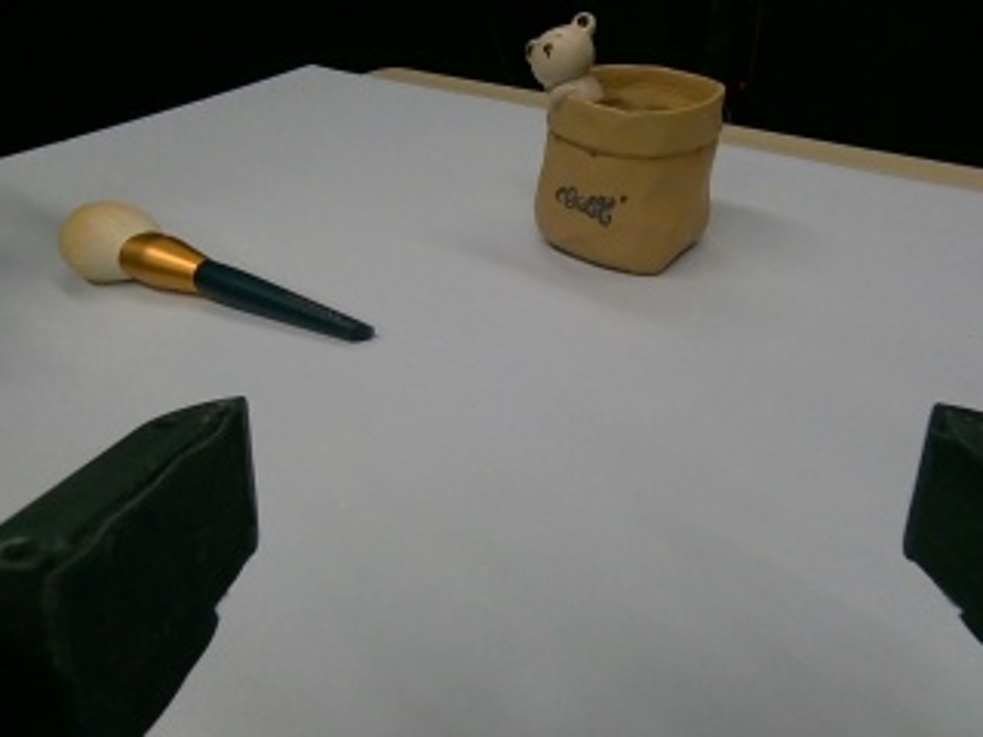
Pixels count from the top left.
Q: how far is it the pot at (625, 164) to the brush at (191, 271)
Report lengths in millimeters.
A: 207mm
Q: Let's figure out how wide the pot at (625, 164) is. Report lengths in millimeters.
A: 76mm
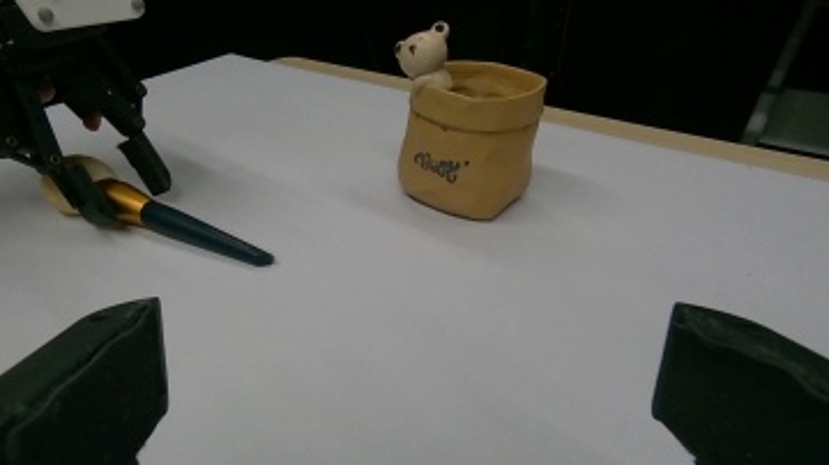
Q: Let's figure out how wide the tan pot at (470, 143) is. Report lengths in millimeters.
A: 74mm
